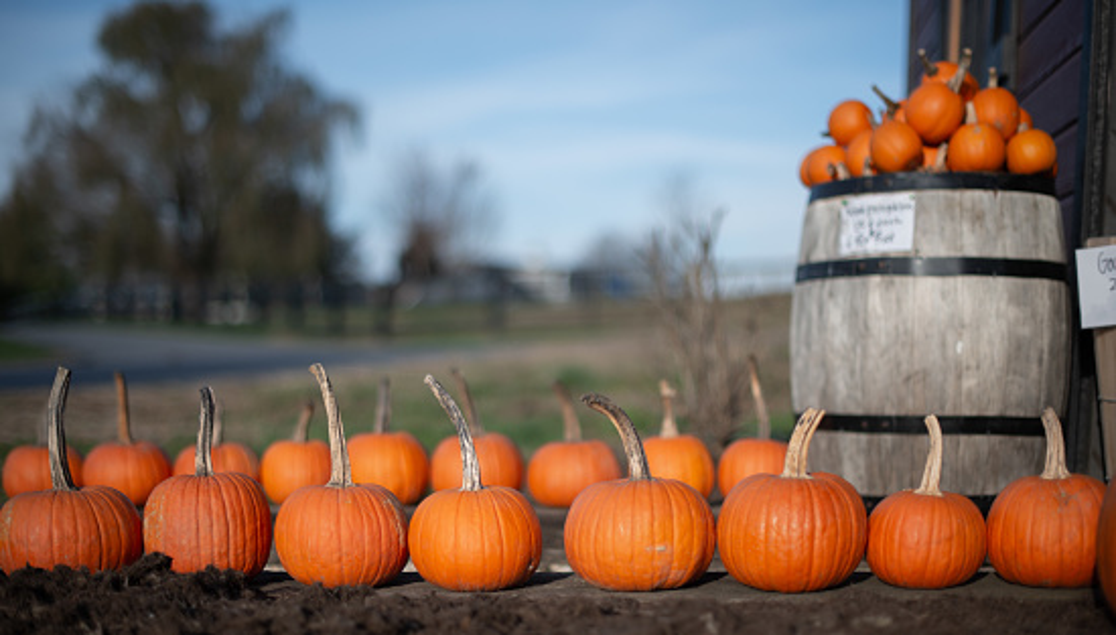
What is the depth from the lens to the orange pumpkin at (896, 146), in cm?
347.3
